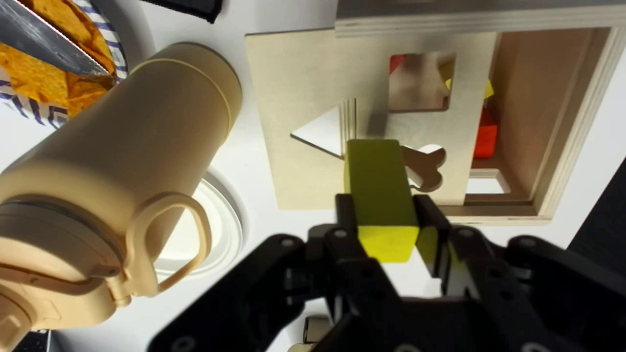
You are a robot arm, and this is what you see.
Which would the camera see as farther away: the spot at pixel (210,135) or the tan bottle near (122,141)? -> the spot at pixel (210,135)
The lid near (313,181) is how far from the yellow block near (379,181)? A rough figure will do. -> 9 cm
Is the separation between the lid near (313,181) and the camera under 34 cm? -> yep
